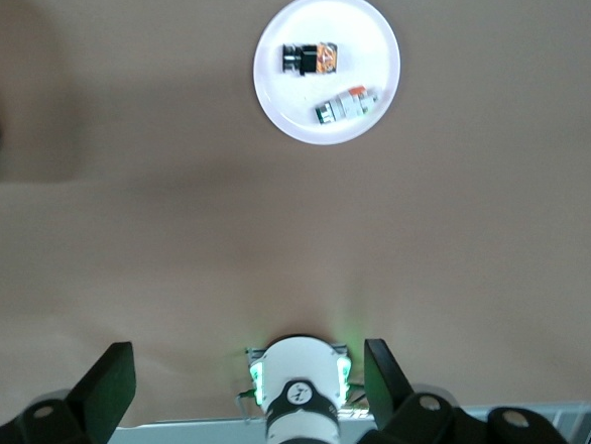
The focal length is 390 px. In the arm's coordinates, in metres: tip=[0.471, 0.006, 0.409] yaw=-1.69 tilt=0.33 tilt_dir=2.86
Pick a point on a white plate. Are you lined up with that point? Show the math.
White plate: pixel (336, 17)
Spot straight below the gripper: (279, 121)
Offset right in the image ≈ 0.069 m
Offset up in the image ≈ 0.126 m
Image right, in the arm's axes = (cos(yaw), sin(yaw)) = (cos(-1.69), sin(-1.69)) = (-0.119, -0.993)
Image up, in the arm's axes = (-sin(yaw), cos(yaw)) = (0.993, -0.119)
Move = offset right × image right + offset up × image up = 0.069 × (-0.119, -0.993) + 0.126 × (0.993, -0.119) = (0.117, -0.084) m
New position = tip + move = (0.471, 0.006) + (0.117, -0.084) = (0.588, -0.078) m
Length of the move = √(0.117² + (-0.084)²) = 0.144 m
Lined up (within 0.02 m)? 0.144 ≥ 0.02, so no
